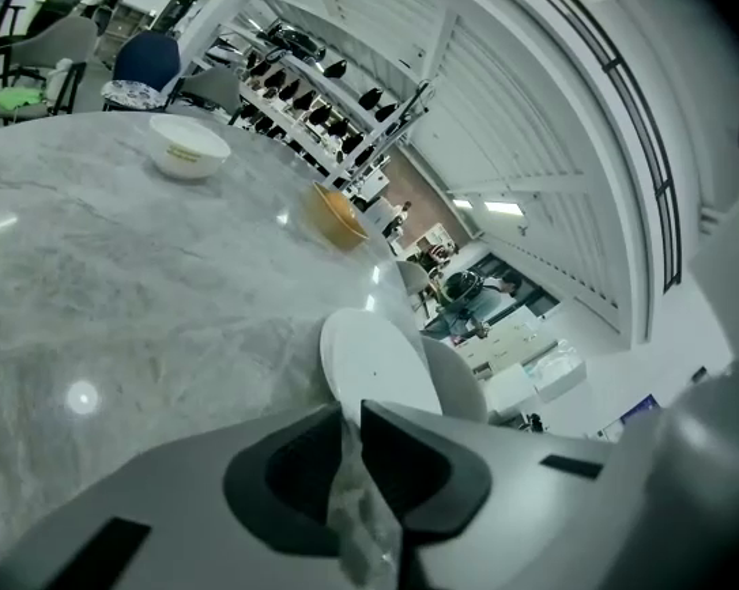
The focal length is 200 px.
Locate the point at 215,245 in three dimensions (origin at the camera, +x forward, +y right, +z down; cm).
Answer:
(15.4, -13.8, -4.7)

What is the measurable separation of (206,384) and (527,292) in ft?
15.447

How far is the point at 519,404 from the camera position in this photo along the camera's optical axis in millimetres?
1784

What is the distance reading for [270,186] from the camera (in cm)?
32.3

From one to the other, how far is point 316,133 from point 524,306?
11.328 feet

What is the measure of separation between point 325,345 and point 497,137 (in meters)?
3.376

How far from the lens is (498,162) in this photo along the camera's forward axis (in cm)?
254.4

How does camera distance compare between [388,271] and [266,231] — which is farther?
[388,271]

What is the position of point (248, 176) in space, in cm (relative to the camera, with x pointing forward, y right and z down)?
(28.3, -20.0, -20.5)

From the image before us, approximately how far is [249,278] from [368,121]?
1.455 meters

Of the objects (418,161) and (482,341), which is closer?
(482,341)

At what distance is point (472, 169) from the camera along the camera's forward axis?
3363 millimetres

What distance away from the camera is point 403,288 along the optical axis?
0.595 m

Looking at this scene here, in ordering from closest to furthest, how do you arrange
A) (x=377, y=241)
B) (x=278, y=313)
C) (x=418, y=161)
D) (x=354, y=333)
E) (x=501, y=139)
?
1. (x=278, y=313)
2. (x=354, y=333)
3. (x=377, y=241)
4. (x=501, y=139)
5. (x=418, y=161)

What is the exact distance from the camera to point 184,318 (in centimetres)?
9.9

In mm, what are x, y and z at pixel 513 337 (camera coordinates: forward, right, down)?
(2473, 1952, 561)

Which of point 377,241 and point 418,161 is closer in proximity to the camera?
point 377,241

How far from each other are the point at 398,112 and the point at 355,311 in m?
1.419

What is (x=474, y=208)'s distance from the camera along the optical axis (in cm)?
455.0

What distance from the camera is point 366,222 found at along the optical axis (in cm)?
84.2

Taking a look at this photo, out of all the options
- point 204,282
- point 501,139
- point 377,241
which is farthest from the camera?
point 501,139

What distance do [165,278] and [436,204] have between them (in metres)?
5.424

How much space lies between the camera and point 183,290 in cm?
10.8
